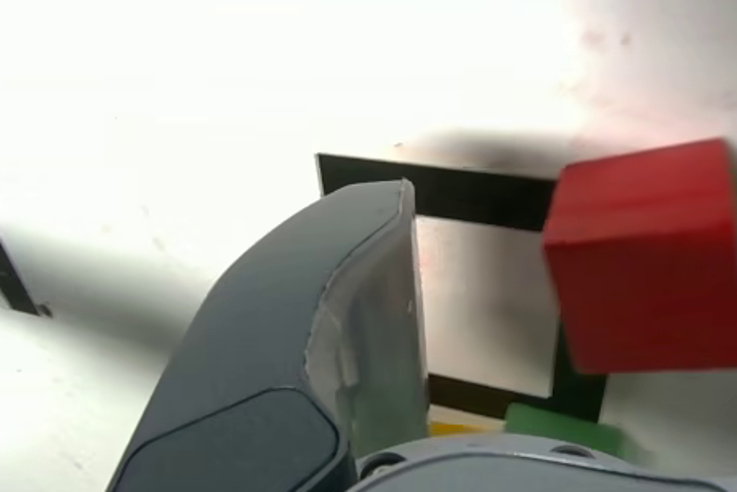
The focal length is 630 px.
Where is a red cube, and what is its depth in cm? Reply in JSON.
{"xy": [641, 241], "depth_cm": 13.3}
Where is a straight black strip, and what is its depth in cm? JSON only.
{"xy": [460, 196], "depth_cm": 18.9}
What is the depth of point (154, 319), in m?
0.278
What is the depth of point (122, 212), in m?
0.244
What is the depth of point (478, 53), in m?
0.162
